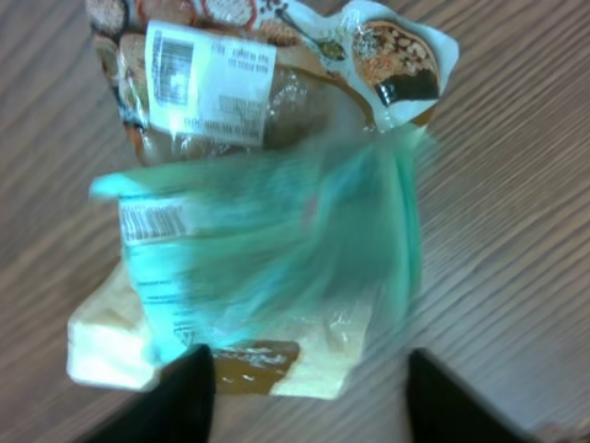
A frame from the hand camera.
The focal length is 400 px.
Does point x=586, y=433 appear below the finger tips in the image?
yes
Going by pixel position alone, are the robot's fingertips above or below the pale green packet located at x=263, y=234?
below
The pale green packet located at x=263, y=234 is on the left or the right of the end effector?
left
